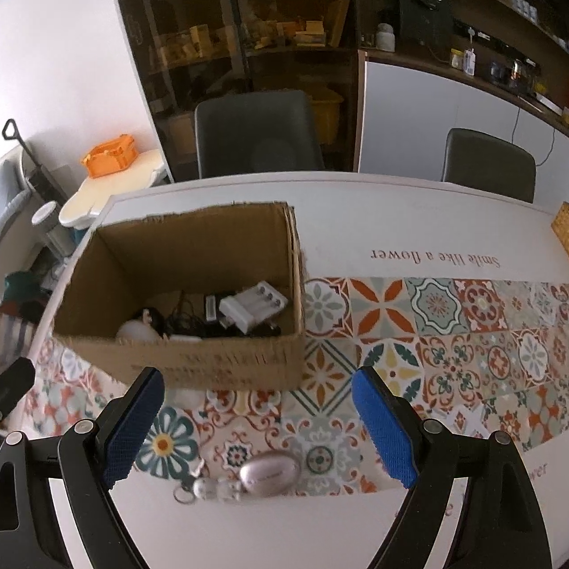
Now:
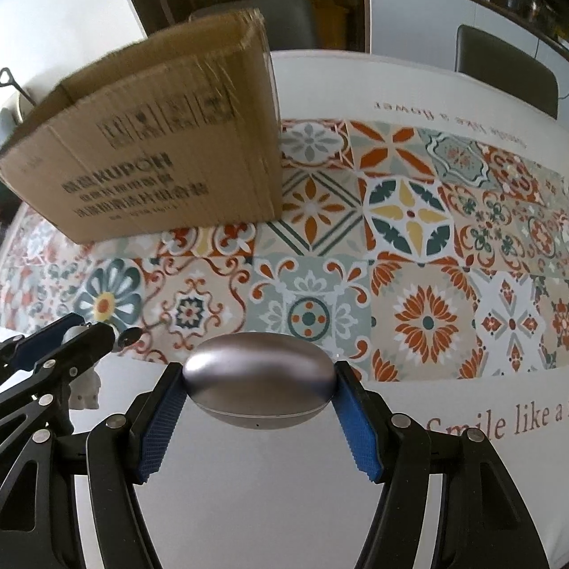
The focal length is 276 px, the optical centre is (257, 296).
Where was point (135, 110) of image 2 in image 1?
[214, 353]
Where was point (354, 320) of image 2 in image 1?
[349, 458]
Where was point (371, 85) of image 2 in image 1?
[368, 225]
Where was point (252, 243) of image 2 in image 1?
[279, 407]
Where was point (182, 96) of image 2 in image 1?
[253, 353]
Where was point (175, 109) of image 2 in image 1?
[245, 357]
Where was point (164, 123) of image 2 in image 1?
[234, 361]
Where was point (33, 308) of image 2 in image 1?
hidden
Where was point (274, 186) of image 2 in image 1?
[299, 378]
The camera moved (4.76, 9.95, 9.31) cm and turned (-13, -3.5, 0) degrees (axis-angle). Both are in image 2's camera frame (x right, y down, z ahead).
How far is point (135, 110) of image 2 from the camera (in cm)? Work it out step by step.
Same point in image 1: (214, 353)
Lens distortion: too large to triangulate
Depth ≈ 11.5 cm
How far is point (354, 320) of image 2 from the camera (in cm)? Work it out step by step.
Same point in image 1: (349, 458)
Lens distortion: too large to triangulate
Depth ≈ 18.6 cm
